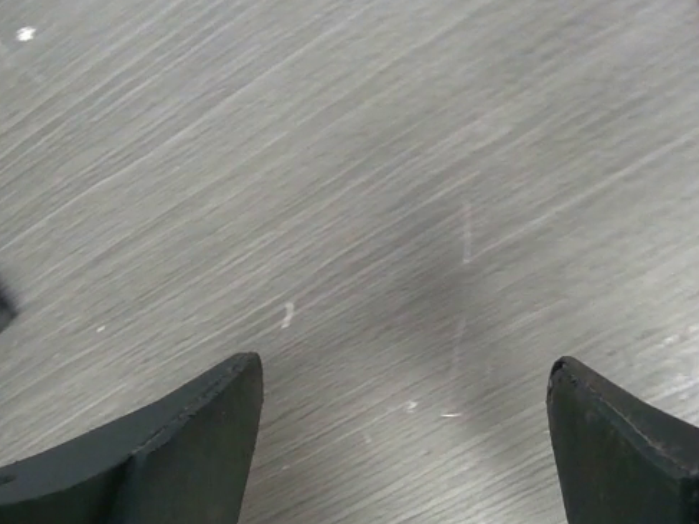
What's the distance from my viewpoint to the point at (193, 247)? No need to be exact. Spell it out. -> Thirty-one centimetres
How far is the point at (307, 503) from me, looking through this camera? No need to be exact. Spell it out. -> Twenty-nine centimetres
If you measured from the camera, would the point at (464, 260) or the point at (27, 128) be closer? -> The point at (464, 260)
In this picture, how far from the camera is the point at (405, 23)? No need to be exact. Spell it out. -> Twenty-nine centimetres
Of the two, the point at (404, 464) and the point at (66, 203), which is closest to the camera? -> The point at (404, 464)
how far apart the point at (193, 247) and the point at (405, 23)
No need to be exact. Spell it out. -> Fifteen centimetres
